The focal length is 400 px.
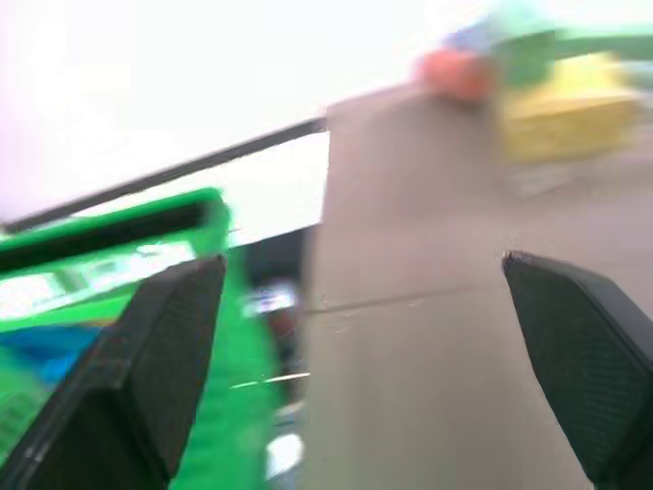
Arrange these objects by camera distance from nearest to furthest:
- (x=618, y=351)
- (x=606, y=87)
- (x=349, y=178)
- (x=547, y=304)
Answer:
(x=618, y=351)
(x=547, y=304)
(x=606, y=87)
(x=349, y=178)

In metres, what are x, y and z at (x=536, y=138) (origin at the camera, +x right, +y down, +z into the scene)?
(0.188, -0.098, 0.359)

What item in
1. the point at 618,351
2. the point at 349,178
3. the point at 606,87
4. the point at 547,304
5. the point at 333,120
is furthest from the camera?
the point at 333,120

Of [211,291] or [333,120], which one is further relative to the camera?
[333,120]

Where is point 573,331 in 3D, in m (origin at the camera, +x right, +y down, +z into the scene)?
(0.046, 0.016, 0.074)

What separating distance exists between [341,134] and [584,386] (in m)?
0.550

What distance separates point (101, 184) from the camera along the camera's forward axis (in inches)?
34.25

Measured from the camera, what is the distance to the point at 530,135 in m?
0.358

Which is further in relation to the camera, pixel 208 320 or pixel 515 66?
pixel 515 66

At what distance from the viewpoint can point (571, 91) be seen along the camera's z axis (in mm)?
340

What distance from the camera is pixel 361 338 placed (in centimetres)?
30.3

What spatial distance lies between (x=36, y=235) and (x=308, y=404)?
26.2 centimetres

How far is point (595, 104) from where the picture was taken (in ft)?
1.096

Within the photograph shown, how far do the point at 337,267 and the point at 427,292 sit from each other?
0.297 feet

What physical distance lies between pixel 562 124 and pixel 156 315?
38.5 centimetres

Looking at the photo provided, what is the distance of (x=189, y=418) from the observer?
0.076 metres

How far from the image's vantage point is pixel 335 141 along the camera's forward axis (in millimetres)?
578

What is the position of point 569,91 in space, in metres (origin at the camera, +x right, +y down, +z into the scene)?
(0.208, -0.133, 0.340)

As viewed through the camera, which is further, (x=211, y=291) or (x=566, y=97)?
(x=566, y=97)

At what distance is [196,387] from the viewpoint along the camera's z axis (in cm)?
8.0

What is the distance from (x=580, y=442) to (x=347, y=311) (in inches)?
10.10

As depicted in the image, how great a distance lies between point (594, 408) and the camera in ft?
0.224

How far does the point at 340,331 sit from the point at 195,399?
0.790 feet
